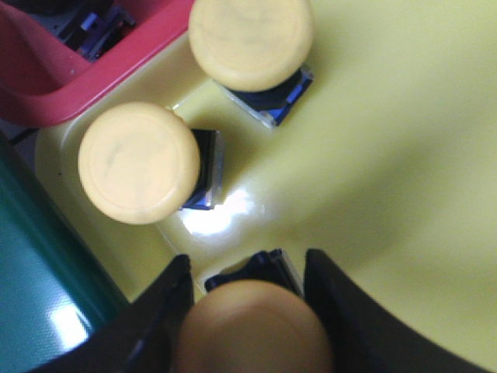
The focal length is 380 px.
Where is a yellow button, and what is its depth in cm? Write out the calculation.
Position in the image: (138, 161)
Edges: (139, 102), (139, 224)
Apparent span = 224 - 102 = 122 px
Real span ≈ 3.8 cm
Distance from the camera = focal length * real span / apparent span = 380 * 3.8 / 122 = 11.8 cm
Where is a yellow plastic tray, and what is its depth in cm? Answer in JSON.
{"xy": [377, 174], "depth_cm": 18.5}
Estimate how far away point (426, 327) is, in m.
0.181
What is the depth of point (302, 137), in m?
0.189
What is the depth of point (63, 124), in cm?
16.9
